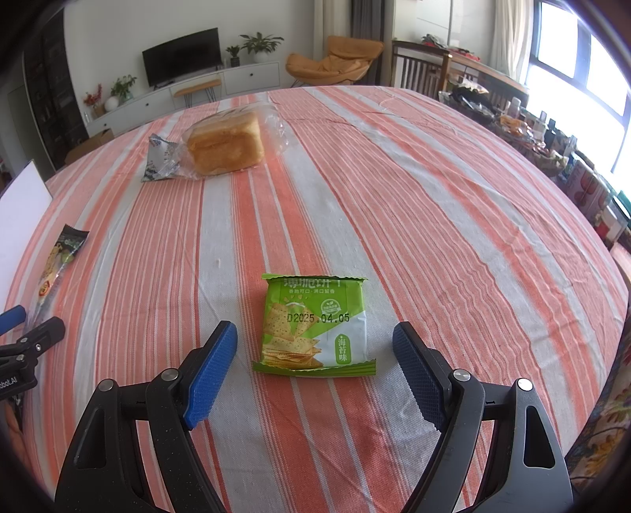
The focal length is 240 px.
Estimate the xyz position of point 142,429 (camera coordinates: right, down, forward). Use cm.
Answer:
(-9.0, 9.0, 8.1)

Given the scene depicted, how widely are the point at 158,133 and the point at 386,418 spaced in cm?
50.5

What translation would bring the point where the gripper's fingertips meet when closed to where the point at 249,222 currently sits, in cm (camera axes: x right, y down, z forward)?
(-4.7, -6.4, 4.4)

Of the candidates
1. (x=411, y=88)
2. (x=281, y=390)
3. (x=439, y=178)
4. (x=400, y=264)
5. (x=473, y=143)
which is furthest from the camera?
(x=411, y=88)

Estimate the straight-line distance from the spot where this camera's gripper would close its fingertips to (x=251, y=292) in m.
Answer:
0.041

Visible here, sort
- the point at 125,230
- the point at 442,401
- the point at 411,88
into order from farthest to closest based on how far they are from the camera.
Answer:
the point at 411,88 → the point at 125,230 → the point at 442,401

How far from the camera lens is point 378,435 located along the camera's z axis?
0.087 metres

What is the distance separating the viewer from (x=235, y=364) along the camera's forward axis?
0.110 m

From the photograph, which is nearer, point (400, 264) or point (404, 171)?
point (400, 264)

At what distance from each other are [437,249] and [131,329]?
21.1 cm

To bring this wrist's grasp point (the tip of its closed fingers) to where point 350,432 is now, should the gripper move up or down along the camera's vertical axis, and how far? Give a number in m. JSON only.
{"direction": "down", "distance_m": 0.041}

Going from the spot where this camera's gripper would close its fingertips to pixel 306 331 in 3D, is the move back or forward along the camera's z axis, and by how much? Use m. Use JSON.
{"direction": "back", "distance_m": 0.018}

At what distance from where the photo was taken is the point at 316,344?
10.7cm

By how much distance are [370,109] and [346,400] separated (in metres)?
0.415

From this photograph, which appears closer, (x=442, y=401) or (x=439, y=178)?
(x=442, y=401)

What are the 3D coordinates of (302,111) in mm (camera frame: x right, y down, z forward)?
(-15, -237, 335)

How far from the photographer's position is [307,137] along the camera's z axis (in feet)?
0.874

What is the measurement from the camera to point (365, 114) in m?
0.328

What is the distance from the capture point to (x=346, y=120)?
1.001ft

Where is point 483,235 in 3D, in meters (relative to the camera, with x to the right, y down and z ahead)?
(0.141, -0.020, 0.163)

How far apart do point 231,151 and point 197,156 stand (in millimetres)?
33

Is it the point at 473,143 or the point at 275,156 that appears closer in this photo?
the point at 275,156

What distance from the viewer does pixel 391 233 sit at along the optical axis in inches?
6.45

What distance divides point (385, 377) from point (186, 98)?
2824mm

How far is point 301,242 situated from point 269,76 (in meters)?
2.741

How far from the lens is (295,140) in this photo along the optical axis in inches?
10.25

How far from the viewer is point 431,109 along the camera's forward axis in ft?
1.276
